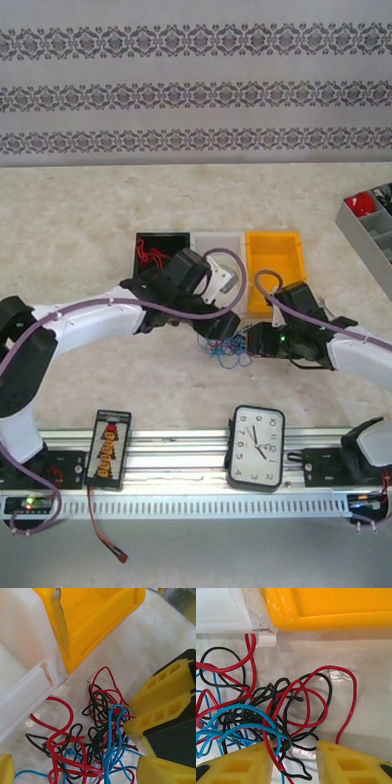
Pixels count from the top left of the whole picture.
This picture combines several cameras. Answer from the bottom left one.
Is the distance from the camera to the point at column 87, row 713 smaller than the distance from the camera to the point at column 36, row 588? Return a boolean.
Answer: False
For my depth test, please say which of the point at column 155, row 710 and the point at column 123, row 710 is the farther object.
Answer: The point at column 123, row 710
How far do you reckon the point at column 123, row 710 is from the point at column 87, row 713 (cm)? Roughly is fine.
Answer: 3 centimetres
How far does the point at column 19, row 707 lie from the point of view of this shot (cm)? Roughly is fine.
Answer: 12 centimetres
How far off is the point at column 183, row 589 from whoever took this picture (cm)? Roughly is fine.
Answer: 9 centimetres
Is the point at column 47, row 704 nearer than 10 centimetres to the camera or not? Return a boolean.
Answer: False
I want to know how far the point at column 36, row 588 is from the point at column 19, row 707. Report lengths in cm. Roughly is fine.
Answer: 7 centimetres
